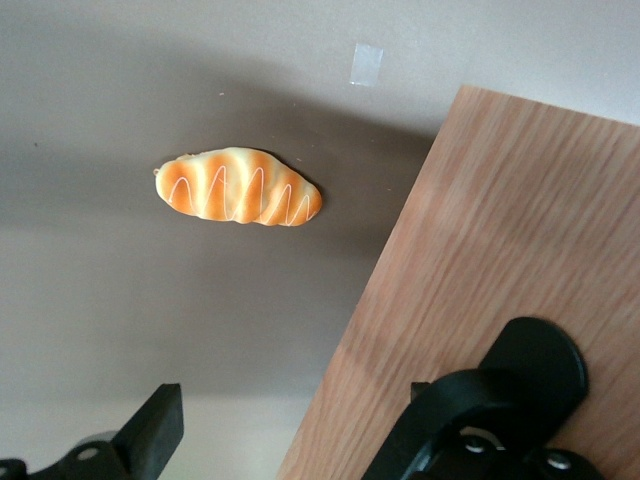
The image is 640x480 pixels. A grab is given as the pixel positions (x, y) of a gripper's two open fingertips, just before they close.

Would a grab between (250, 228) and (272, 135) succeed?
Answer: Yes

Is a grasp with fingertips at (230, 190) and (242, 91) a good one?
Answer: No

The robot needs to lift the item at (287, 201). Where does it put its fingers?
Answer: [[237, 224], [254, 134]]

